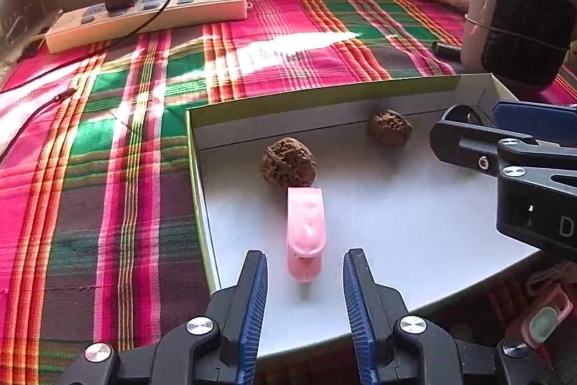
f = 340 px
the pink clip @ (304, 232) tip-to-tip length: 4.8 cm
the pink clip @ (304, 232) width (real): 1.8 cm
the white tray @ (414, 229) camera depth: 18.8 cm
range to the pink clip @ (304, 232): 15.5 cm
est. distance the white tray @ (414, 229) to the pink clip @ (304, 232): 7.2 cm
